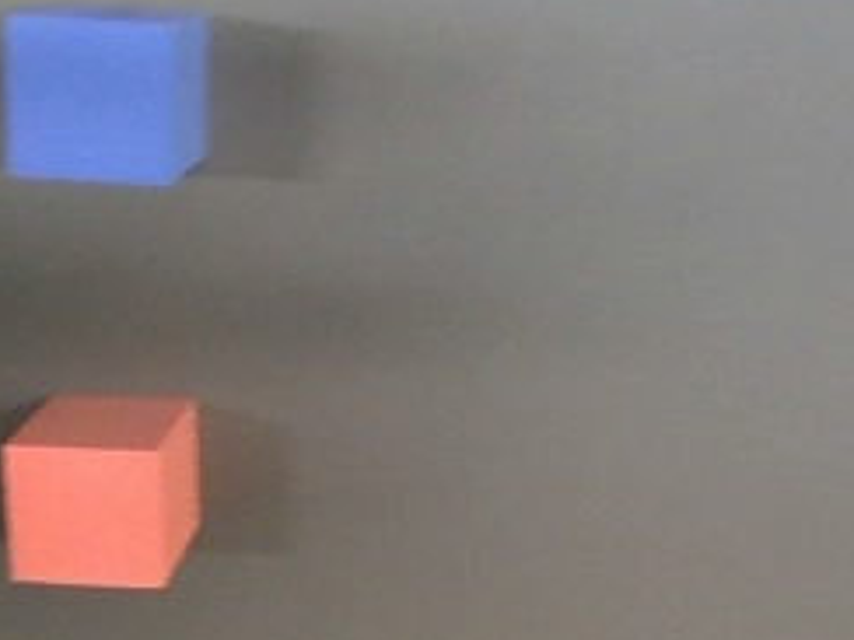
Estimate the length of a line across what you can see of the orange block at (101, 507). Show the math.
Real size ≈ 8.0 cm
Endpoints: (101, 396), (101, 585)
Size in the image = 585 - 396 = 189 px
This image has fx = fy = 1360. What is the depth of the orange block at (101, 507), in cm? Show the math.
Distance from the camera = focal length * real size / size in the image = 1360 * 8.0 / 189 = 57.6 cm
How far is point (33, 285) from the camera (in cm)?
57.8
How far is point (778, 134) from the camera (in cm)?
54.8
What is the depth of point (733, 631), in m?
0.609
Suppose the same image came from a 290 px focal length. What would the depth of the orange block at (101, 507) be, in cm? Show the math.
Distance from the camera = focal length * real size / size in the image = 290 * 8.0 / 189 = 12.3 cm
